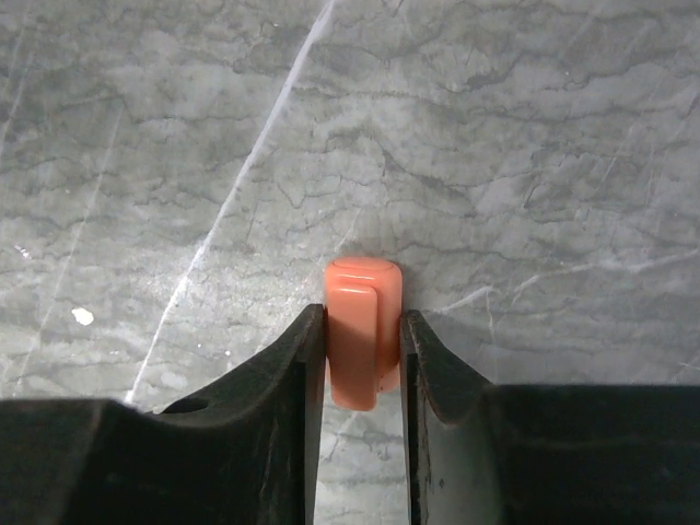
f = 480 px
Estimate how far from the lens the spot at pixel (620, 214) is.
5.2 inches
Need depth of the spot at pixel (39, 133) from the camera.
6.3 inches
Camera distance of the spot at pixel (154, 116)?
5.9 inches
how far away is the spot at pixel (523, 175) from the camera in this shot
5.3 inches
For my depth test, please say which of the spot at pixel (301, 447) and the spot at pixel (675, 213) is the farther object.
The spot at pixel (675, 213)
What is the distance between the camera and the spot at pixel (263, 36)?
5.4 inches
